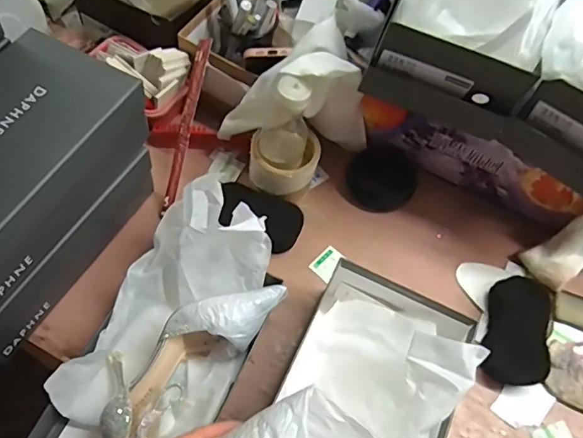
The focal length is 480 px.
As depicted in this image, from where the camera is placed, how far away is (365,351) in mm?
530

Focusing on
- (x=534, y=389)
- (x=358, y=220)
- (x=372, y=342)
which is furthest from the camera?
(x=358, y=220)

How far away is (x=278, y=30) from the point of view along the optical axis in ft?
2.407

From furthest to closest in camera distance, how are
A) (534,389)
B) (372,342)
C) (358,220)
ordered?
(358,220), (534,389), (372,342)

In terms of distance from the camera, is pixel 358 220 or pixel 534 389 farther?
pixel 358 220

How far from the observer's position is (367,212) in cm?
69.2

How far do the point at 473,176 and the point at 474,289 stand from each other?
153mm

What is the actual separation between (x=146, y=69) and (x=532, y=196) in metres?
0.543

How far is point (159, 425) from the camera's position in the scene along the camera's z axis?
487mm

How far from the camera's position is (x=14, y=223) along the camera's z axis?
1.351ft

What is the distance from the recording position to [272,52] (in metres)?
0.614

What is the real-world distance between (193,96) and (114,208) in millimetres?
187

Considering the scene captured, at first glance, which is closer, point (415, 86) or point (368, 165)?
point (415, 86)

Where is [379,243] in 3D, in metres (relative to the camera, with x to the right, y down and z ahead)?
(0.114, 0.034, 0.666)

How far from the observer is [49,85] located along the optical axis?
1.812 feet

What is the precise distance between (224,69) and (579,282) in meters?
0.539

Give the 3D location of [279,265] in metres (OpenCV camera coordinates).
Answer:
(-0.018, 0.060, 0.625)

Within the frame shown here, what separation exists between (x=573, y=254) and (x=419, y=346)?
30.4cm

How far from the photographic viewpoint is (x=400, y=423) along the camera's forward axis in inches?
18.33

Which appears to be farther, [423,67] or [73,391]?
[423,67]

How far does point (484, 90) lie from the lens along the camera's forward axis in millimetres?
552

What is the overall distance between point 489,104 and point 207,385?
43.4 centimetres

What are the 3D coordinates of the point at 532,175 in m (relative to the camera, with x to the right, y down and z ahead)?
(0.292, -0.052, 0.643)
